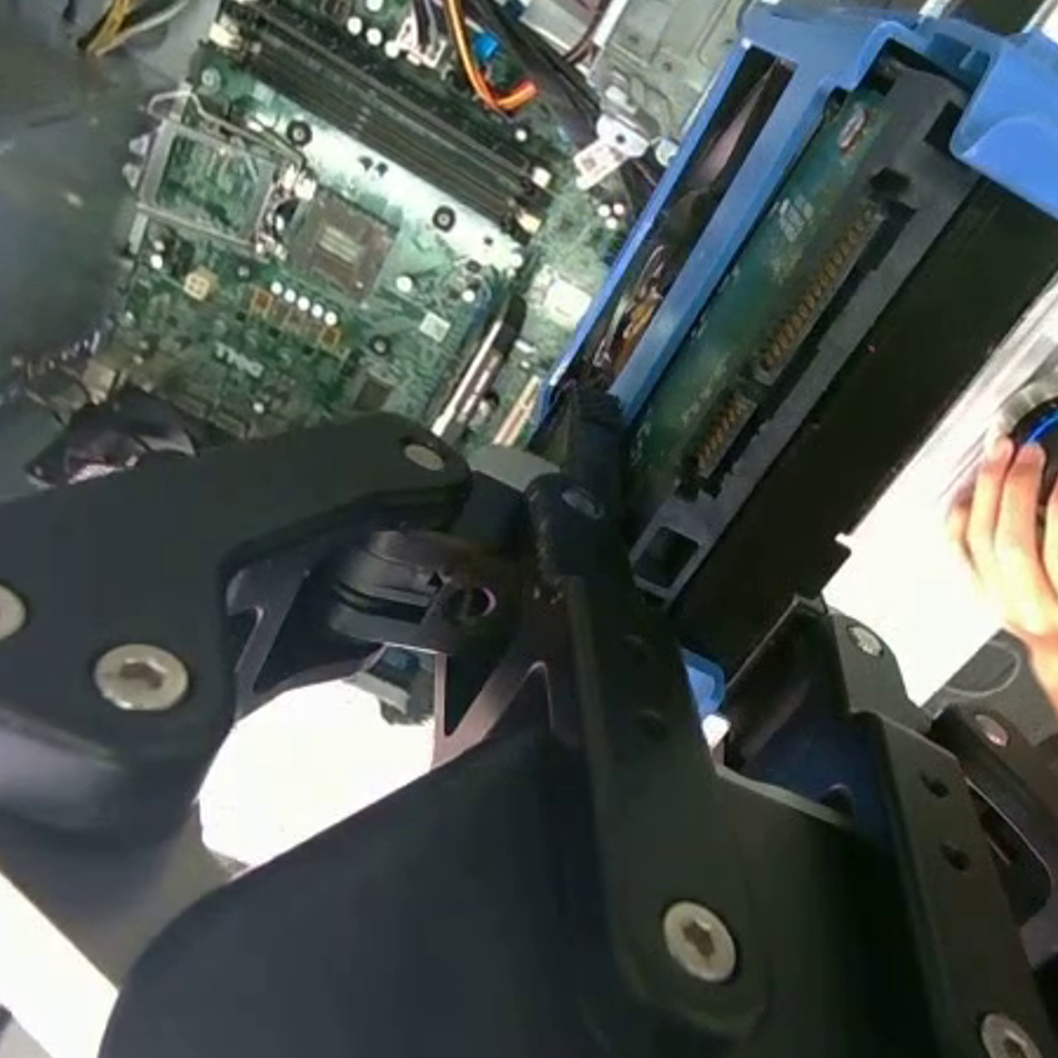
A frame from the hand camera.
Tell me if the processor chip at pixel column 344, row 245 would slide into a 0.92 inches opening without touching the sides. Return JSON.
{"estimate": false}

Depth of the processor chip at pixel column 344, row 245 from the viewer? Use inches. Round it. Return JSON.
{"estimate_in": 18}

